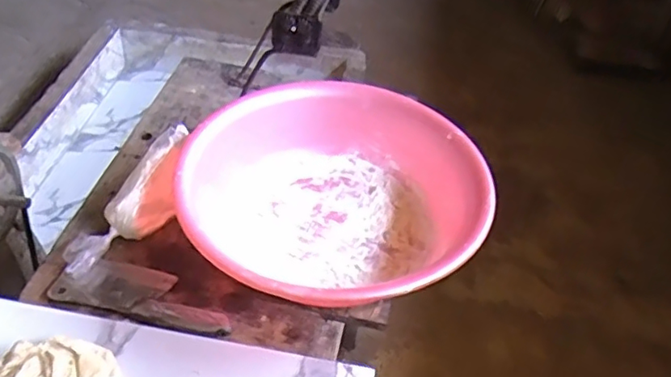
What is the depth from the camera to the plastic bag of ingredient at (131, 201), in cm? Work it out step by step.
Opposite edges: (188, 130), (69, 275)
Real size parallel to the image plane ≈ 26.2 cm
Size in pixels = √((188 - 69)² + (275 - 130)²) = 188 px
Focal length ≈ 590 px
Distance = focal length · real size / size in pixels = 590 · 26.2 / 188 = 82.2 cm
